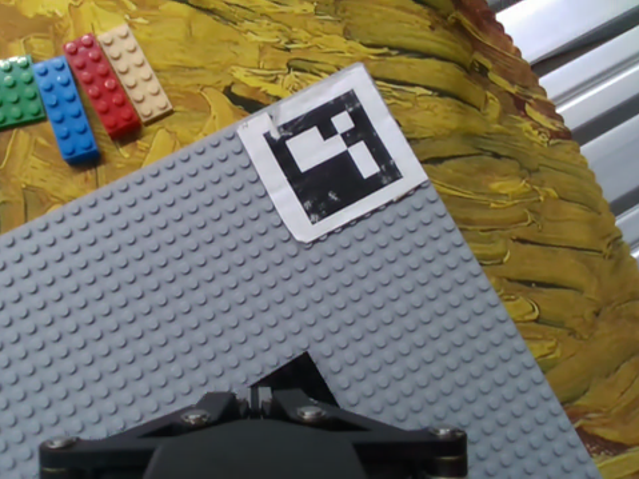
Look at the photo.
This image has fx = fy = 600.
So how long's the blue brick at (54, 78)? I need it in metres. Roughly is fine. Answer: That's around 0.05 m.
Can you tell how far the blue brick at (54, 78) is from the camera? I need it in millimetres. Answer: The blue brick at (54, 78) sits about 276 mm away.
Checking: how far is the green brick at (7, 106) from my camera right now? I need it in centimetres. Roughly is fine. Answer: That's 28 cm.
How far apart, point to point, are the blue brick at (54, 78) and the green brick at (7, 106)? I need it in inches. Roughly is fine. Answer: Best guess: 1 in.
